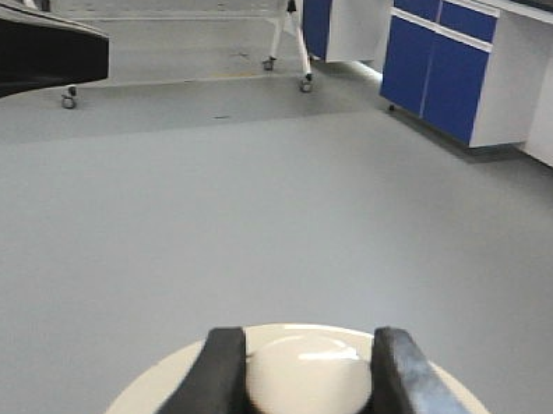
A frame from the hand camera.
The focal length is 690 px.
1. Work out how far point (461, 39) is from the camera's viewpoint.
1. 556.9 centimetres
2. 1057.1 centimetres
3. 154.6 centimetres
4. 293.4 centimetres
4
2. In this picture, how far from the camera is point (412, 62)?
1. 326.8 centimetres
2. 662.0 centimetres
1
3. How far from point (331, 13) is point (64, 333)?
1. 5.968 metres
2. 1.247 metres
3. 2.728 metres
3
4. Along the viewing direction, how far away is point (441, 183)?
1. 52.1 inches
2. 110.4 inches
2
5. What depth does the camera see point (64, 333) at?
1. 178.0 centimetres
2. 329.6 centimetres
1
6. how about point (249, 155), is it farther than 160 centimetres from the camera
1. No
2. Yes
2
